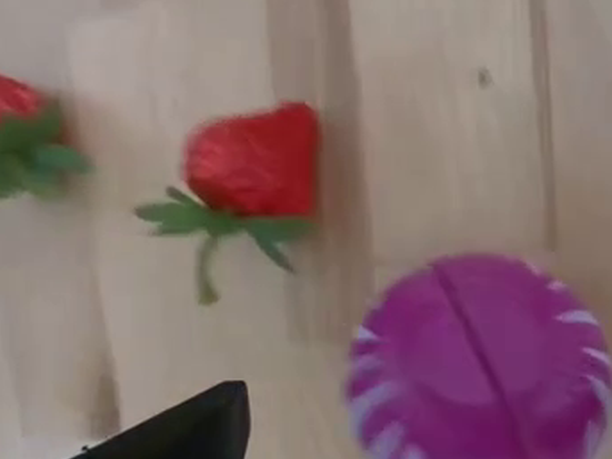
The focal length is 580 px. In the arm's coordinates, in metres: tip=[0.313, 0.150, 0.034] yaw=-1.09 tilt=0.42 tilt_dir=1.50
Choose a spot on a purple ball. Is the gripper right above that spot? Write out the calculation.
Purple ball: at (480, 383)
Where the gripper would land: (448, 403)
Error right in the image ~ 0.007 m
Error up in the image ~ 0.007 m
Image right, in the arm's axes = (cos(yaw), sin(yaw)) = (cos(-1.09), sin(-1.09)) = (0.462, -0.887)
Image up, in the arm's axes = (-sin(yaw), cos(yaw)) = (0.887, 0.462)
Move = error right * image right + error up * image up = 0.007 * (0.462, -0.887) + 0.007 * (0.887, 0.462) = (0.009, -0.003) m
Target = tip + move = (0.313, 0.150) + (0.009, -0.003) = (0.322, 0.147) m
Length of the move = sqrt(0.009**2 + (-0.003)**2) = 0.009 m
Lined up (within 0.02 m)? 0.009 < 0.02, so yes
